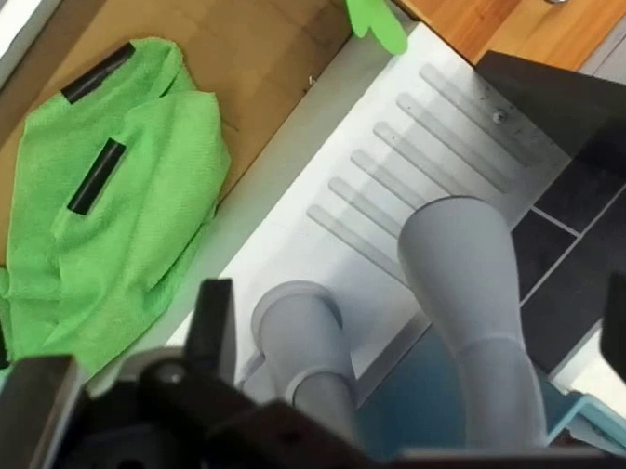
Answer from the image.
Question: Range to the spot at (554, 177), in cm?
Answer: The camera is 37.5 cm from the spot at (554, 177).

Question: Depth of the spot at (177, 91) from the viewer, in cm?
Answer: The depth is 40.6 cm.

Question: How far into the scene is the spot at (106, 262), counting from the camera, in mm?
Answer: 412 mm, roughly.

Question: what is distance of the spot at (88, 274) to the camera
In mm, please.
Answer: 416 mm.

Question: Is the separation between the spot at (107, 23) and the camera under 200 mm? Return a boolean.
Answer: False

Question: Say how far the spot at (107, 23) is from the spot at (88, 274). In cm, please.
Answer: Around 14.9 cm, point to point.

